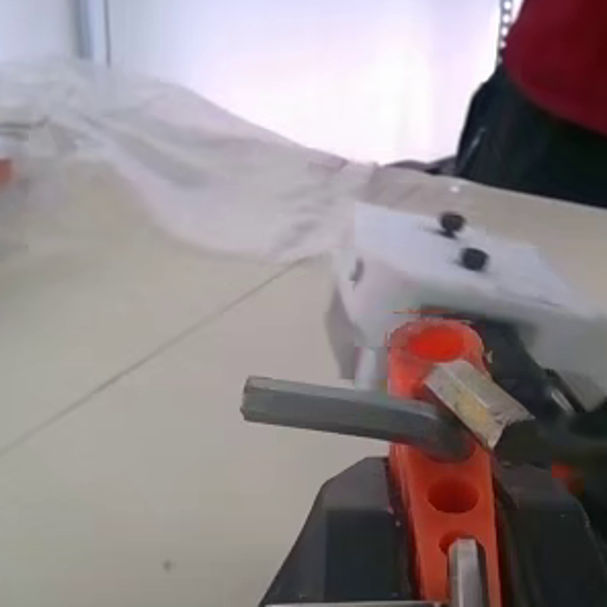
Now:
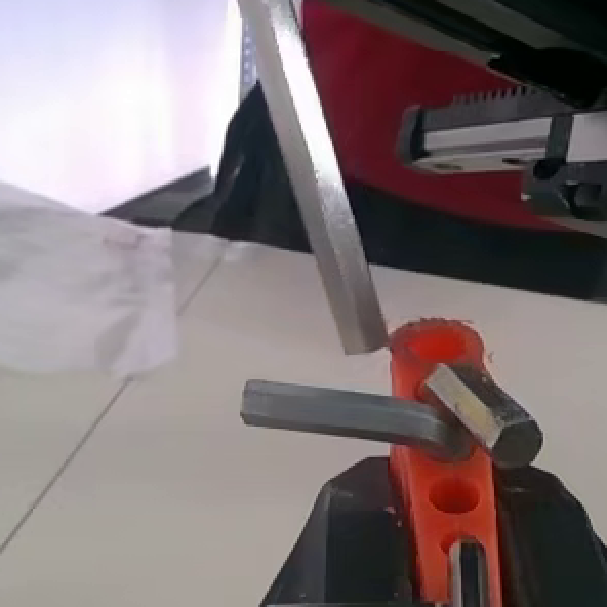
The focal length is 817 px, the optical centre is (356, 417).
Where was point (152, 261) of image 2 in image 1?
[349, 181]
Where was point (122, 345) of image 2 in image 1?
[297, 239]
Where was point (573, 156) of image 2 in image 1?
moved
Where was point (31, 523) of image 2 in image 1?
[167, 348]
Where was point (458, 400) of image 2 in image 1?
on the gripper
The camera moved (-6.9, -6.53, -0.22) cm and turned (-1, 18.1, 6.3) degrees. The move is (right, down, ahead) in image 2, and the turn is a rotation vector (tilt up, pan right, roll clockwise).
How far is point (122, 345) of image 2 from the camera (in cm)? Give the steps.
Match in image 1: (297, 239)
Lens distortion: small
Corrected for the turn = (297, 239) rotated by (1, -18.1, -6.3) degrees = (-1, 232)
Shift in x = -1 - 122 = -123 px
Pixels from centre = -1 - 356 = -357 px
Depth = (focal length * move right - pixels from centre * move ahead) / shift = (817 * (-6.9) - (-357) * (-0.22)) / (-123) = (-5637.3 - 78.54) / (-123) = -5715.84 / (-123) = 46.5 cm
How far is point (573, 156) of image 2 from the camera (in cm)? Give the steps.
Match in image 1: it moved, so can't triangulate
Depth: about 11.8 cm
